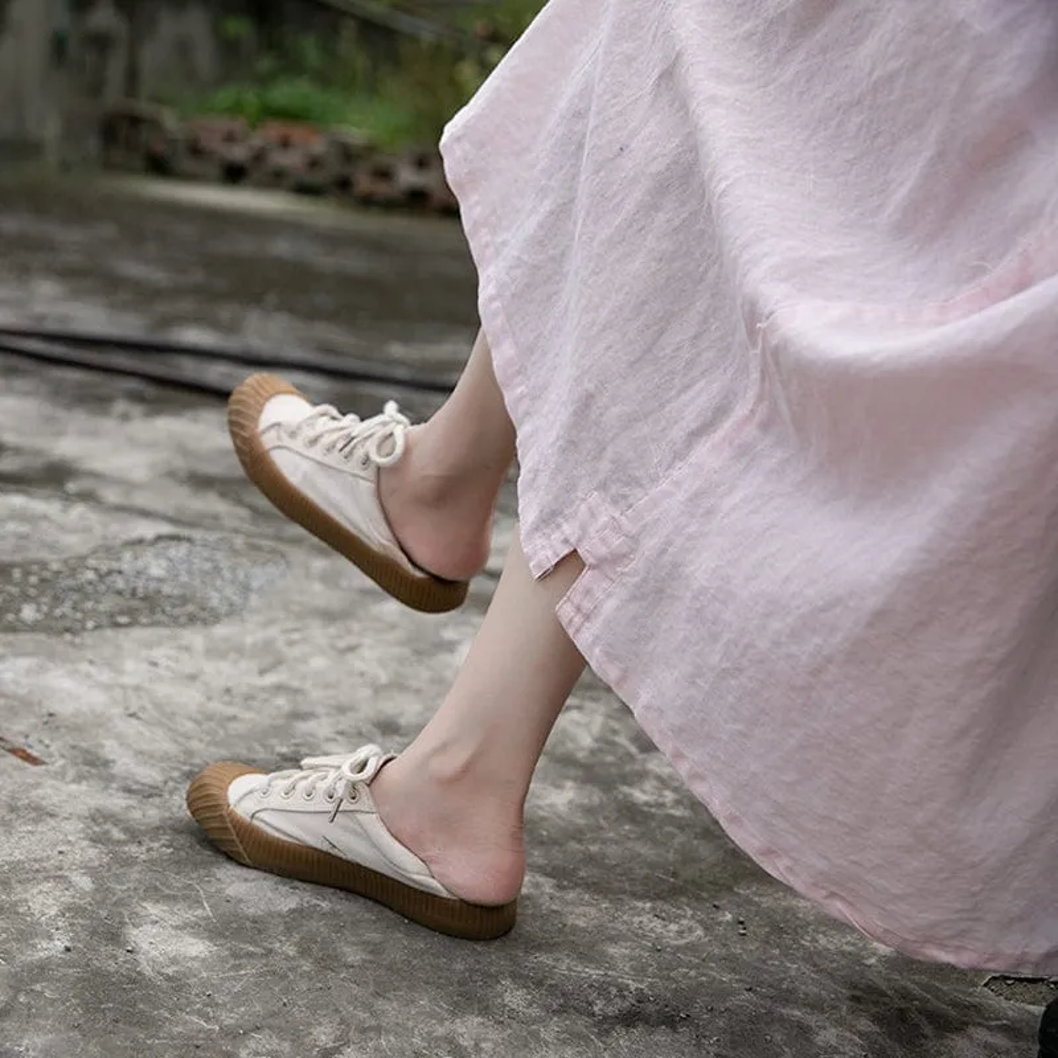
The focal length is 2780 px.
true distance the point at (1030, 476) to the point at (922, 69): 0.27 m.
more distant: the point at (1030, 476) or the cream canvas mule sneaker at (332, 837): The cream canvas mule sneaker at (332, 837).
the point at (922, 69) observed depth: 1.67 m.
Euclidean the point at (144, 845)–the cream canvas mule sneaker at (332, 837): 0.14 m.
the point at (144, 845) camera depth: 2.00 m.
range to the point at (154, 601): 2.53 m.
